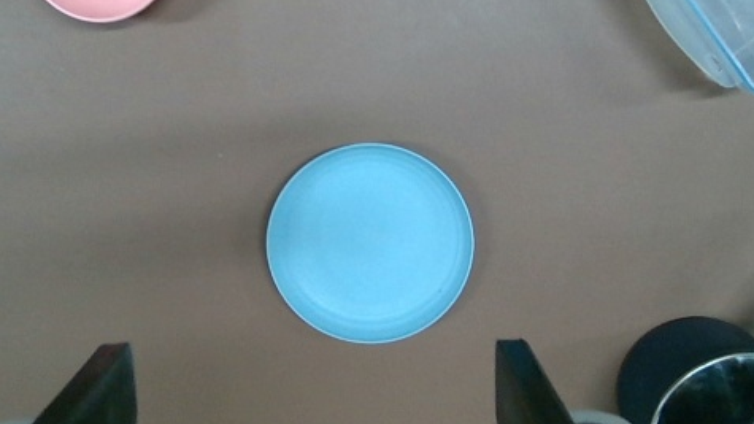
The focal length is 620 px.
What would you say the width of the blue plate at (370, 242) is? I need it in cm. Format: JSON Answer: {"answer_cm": 20.7}
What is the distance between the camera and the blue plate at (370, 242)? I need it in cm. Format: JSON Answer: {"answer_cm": 61.3}
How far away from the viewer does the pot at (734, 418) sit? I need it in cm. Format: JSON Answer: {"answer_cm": 60.0}
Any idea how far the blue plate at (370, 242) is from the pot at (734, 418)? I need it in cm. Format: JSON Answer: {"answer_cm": 39.8}
